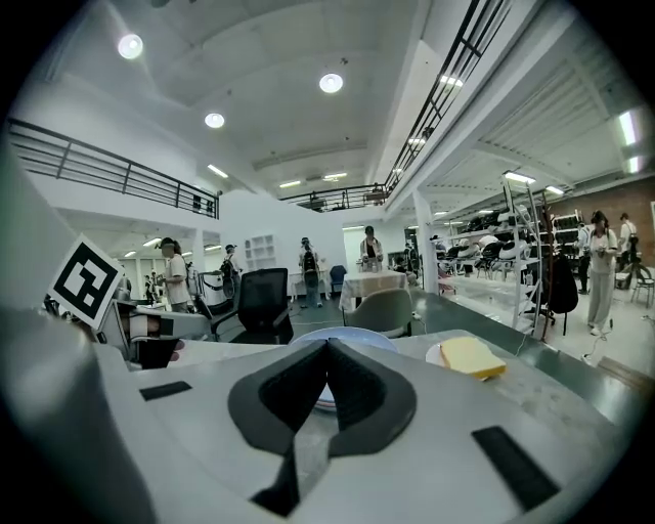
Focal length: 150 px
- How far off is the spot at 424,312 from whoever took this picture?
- I'd estimate 229.2 cm.
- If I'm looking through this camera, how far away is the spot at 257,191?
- 702.5 cm or so.
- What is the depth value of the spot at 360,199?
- 562.8 cm or so.
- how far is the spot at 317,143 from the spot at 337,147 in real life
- The distance is about 88.7 cm.
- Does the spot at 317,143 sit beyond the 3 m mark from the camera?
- yep
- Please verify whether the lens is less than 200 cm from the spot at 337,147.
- nope
